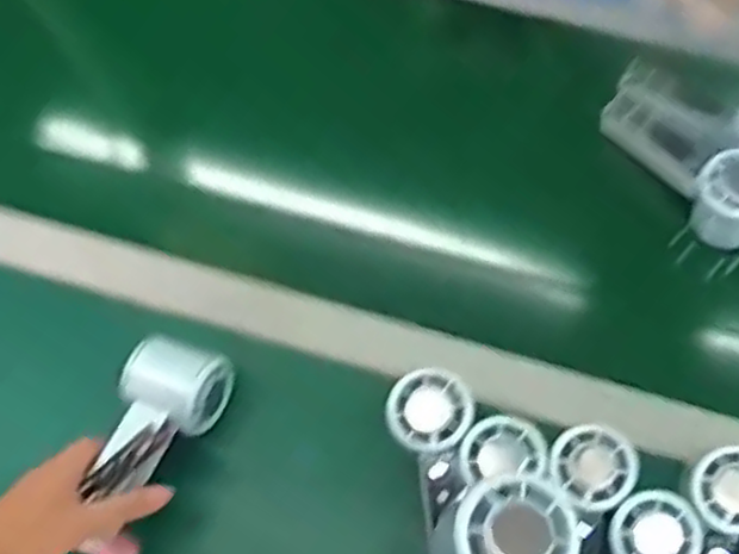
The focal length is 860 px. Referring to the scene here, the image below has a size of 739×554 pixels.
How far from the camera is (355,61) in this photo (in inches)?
45.12

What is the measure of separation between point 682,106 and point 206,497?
0.490m

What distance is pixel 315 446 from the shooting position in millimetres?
714

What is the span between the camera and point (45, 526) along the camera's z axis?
535 millimetres

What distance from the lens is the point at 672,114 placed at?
0.659m

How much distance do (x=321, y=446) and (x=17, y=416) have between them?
0.235 m

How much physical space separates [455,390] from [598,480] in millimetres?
113

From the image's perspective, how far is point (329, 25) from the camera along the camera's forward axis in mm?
1125

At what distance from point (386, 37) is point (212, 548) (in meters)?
0.679

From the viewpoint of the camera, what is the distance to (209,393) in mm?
620

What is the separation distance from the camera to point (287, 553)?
70.4 cm

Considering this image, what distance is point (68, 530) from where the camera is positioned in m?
0.546

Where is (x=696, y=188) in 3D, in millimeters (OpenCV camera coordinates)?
(244, -64, 625)

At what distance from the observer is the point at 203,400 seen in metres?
0.616

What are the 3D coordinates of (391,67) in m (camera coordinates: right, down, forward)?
(0.034, -0.261, 1.135)

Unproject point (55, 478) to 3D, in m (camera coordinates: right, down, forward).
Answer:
(-0.199, 0.132, 0.566)

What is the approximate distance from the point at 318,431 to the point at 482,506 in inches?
13.95
